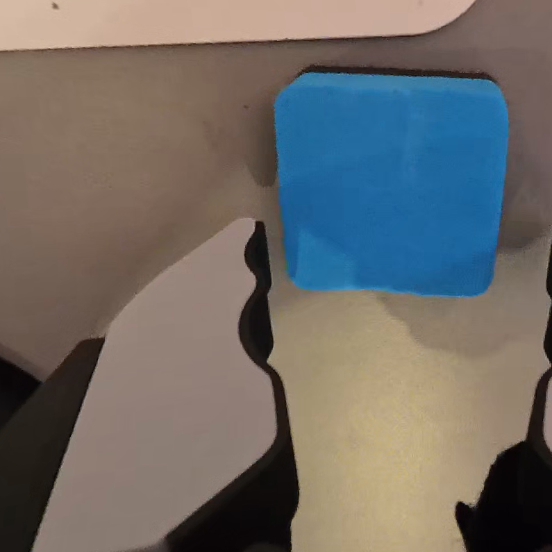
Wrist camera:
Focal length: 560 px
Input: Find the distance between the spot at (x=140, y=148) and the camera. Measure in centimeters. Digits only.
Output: 15.6
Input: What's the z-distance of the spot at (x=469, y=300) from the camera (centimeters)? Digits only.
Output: 15.4
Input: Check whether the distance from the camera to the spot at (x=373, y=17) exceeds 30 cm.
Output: No
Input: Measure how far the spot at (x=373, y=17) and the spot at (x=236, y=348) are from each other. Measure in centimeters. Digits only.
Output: 8.1
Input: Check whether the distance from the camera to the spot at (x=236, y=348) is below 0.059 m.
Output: No
